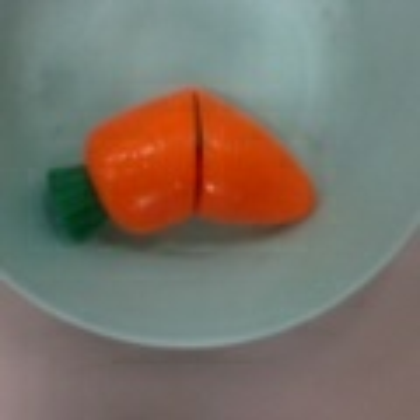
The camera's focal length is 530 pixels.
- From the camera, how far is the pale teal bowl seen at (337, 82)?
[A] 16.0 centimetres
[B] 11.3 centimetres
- A
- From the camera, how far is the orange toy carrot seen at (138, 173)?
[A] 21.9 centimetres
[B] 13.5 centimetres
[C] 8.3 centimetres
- B
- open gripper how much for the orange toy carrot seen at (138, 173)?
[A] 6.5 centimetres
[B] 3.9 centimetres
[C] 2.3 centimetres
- B
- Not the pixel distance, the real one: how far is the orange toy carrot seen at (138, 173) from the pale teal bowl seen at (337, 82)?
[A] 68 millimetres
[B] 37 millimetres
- A
